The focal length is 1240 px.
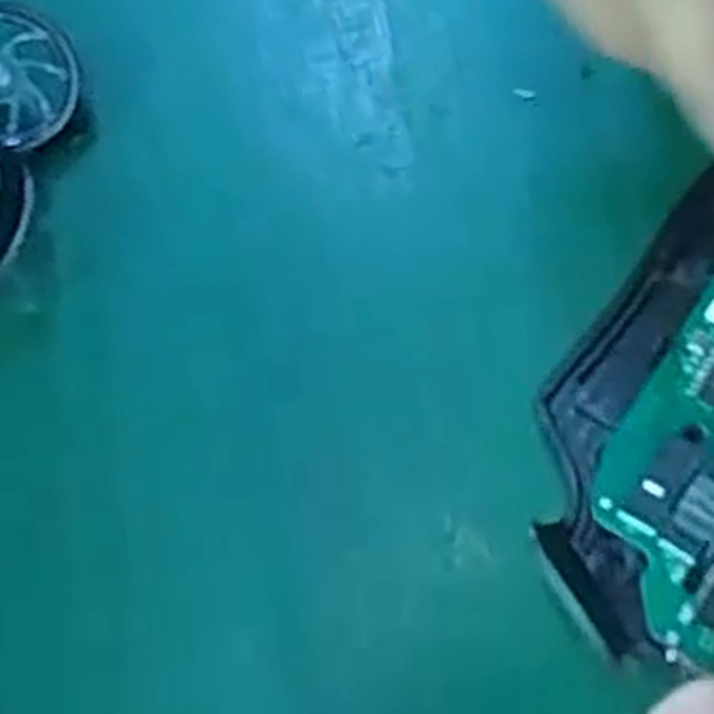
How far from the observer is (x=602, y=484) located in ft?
0.596

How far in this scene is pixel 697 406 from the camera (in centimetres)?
18.4

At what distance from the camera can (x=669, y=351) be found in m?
0.188

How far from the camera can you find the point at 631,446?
0.601 ft

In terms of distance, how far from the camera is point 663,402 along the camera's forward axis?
0.185 metres
